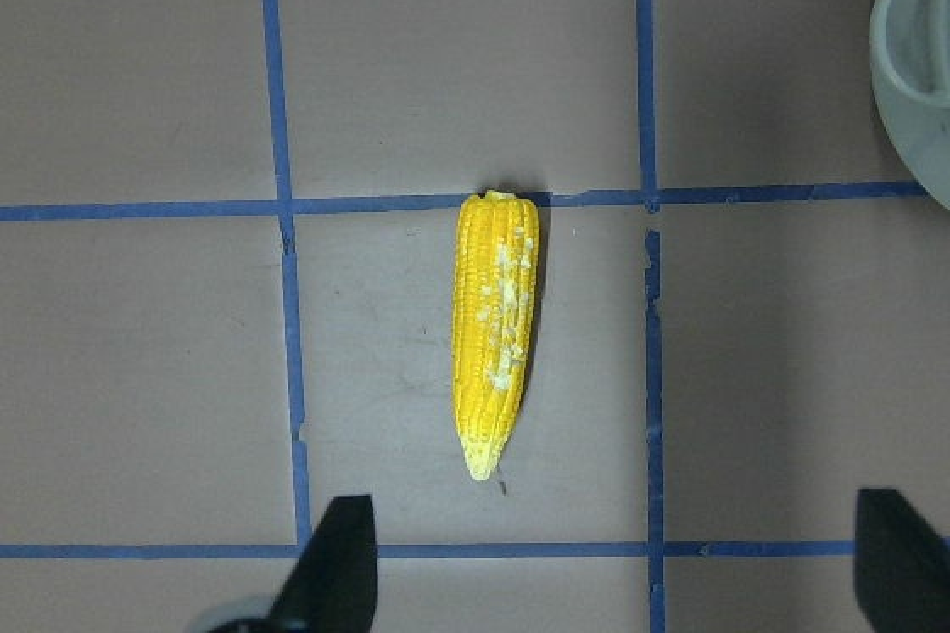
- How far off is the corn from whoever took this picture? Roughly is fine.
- 47 centimeters
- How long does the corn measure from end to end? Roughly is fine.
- 18 centimeters
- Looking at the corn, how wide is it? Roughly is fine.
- 5 centimeters
